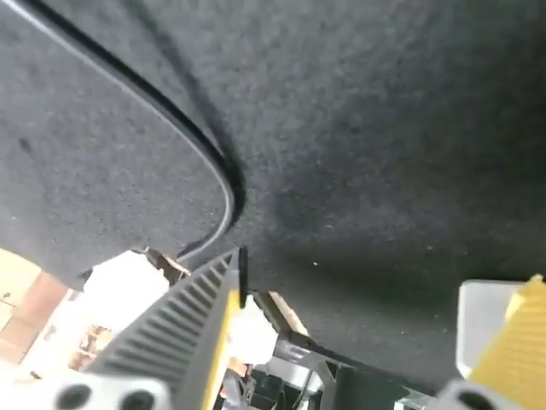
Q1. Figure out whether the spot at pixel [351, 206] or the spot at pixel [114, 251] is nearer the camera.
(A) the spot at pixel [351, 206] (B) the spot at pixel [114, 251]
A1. A

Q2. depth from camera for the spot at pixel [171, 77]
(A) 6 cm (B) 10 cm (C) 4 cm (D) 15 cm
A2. B

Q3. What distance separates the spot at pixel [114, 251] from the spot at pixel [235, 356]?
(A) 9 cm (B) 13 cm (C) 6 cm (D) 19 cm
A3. A

